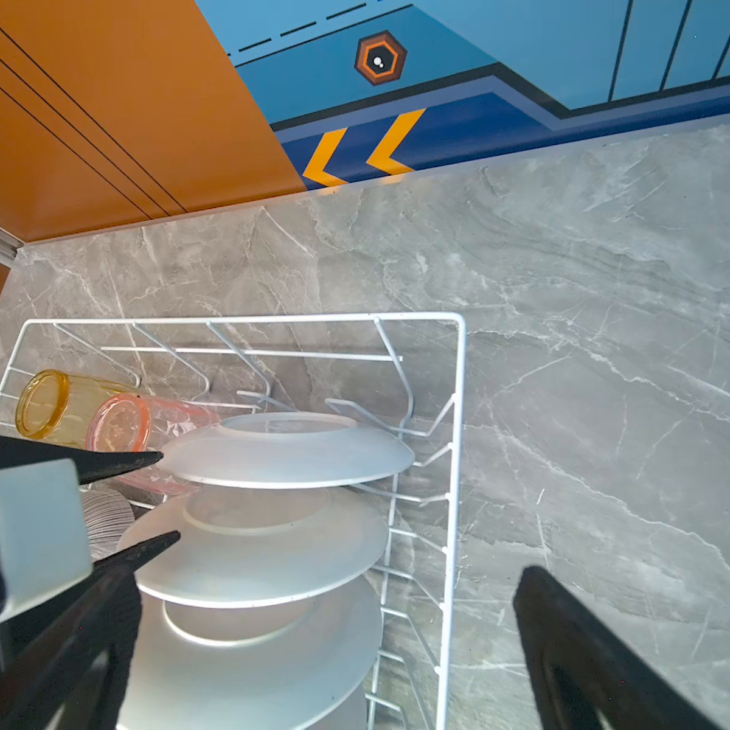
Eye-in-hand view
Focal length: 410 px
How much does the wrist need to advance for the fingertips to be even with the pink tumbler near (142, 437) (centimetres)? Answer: 19.9 cm
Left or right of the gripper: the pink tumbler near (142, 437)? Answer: left
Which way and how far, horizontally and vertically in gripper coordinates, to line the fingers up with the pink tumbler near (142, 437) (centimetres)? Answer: left: 14.6 cm and down: 11.1 cm
